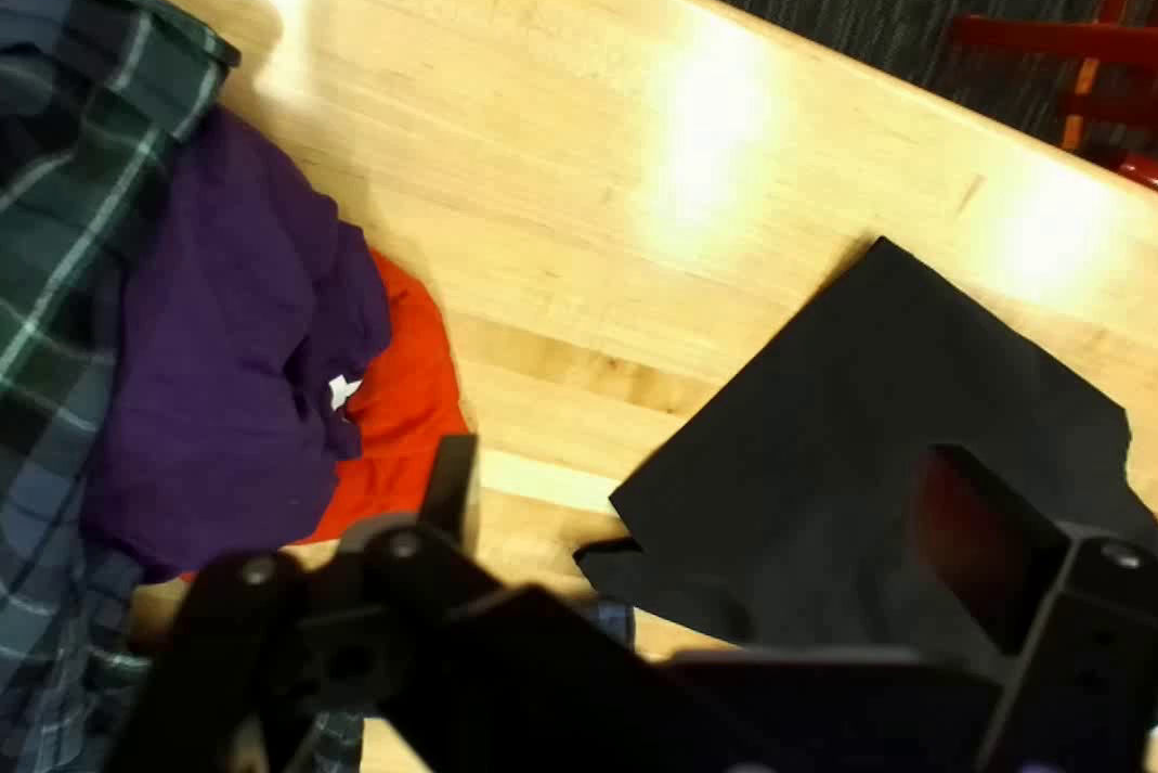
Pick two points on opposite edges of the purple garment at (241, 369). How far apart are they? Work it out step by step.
Real size ≈ 19.7 cm
Opposite edges: (187, 569), (296, 168)
Apparent size = √((296 − 187)² + (569 − 168)²) = 416 px
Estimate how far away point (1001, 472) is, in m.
0.492
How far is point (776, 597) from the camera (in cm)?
48.9
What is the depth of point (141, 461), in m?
0.330
